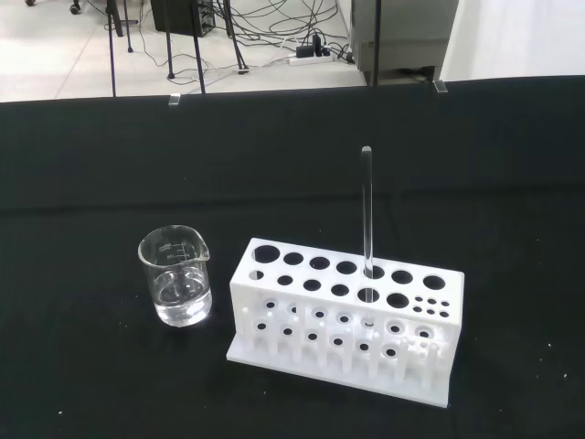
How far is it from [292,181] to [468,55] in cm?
116.4

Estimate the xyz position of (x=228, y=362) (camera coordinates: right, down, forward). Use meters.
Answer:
(-0.071, 0.151, 0.595)

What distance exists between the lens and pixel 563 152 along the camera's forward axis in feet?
2.891

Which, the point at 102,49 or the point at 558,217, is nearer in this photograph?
the point at 558,217

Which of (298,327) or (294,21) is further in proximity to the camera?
(294,21)

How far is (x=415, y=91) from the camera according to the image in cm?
104.7

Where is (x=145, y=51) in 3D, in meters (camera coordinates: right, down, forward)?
(-0.799, -0.904, 3.009)

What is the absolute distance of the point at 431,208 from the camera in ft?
2.567

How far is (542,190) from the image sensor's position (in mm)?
809

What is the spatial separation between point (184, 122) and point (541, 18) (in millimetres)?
926

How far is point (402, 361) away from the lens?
0.555 m

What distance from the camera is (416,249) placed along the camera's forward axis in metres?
0.722

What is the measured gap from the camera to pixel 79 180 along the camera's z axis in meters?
0.855

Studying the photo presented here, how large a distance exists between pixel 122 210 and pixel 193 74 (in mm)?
2130

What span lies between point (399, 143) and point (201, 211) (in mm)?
347

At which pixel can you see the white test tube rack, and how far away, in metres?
(345, 321), 0.553 metres

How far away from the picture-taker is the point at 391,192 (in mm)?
813

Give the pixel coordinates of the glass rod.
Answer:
(366, 212)

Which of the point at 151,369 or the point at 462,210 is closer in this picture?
the point at 151,369
